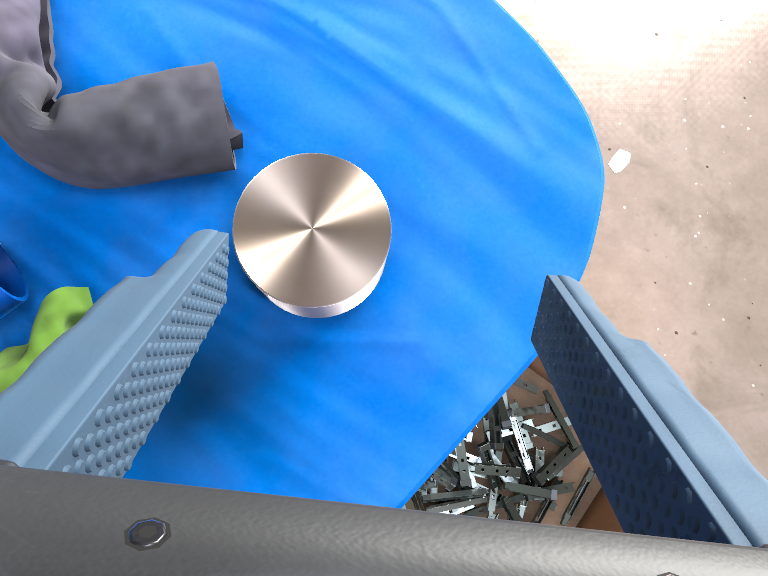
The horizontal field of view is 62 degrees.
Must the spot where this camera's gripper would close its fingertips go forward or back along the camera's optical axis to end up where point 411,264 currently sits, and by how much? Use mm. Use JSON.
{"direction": "forward", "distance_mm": 107}

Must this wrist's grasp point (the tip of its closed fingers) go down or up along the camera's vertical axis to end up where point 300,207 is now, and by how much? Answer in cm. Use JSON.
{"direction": "up", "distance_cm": 3.4}

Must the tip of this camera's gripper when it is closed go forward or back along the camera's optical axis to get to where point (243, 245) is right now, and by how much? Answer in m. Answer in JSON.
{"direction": "forward", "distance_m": 0.060}

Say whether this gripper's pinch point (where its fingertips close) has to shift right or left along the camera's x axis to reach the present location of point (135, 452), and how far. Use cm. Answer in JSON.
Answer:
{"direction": "left", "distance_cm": 5.1}

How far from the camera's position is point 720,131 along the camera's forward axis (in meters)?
1.133

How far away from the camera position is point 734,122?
1137 mm

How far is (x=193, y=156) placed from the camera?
0.935 feet

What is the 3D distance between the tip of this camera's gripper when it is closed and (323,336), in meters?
0.107

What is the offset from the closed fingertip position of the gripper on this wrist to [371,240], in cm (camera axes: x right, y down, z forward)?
(-0.6, -2.0, 6.3)

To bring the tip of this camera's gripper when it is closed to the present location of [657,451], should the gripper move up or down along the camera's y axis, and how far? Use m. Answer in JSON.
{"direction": "down", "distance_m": 0.031}

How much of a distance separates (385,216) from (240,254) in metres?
0.063

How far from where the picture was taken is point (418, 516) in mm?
77

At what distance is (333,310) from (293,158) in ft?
0.225

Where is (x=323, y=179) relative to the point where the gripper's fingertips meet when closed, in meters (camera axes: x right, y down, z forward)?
(-0.026, -0.046, 0.066)

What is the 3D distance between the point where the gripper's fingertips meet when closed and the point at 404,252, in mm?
110

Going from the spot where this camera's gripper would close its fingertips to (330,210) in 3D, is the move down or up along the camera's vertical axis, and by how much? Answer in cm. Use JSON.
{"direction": "up", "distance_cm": 3.3}

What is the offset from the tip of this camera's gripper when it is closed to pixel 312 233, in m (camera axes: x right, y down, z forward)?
(-0.030, -0.023, 0.062)

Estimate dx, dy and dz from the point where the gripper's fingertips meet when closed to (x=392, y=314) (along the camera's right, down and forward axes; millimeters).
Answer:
(4, 13, 103)

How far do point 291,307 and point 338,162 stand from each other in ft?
0.215

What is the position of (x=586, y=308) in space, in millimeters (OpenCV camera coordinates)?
(57, 6, 181)
